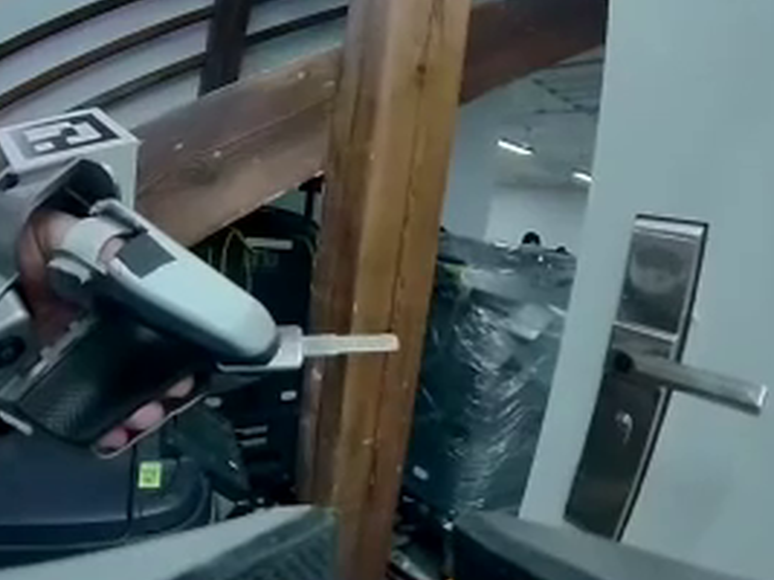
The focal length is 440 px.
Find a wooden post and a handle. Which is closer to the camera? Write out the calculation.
Wooden post: pixel (407, 27), depth ≈ 59.0 cm
Handle: pixel (717, 390), depth ≈ 27.1 cm
Depths: 27.1 < 59.0
Closer to the camera: handle
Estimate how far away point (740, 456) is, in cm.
29.5
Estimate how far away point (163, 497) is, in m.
0.534
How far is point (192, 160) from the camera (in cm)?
59.6
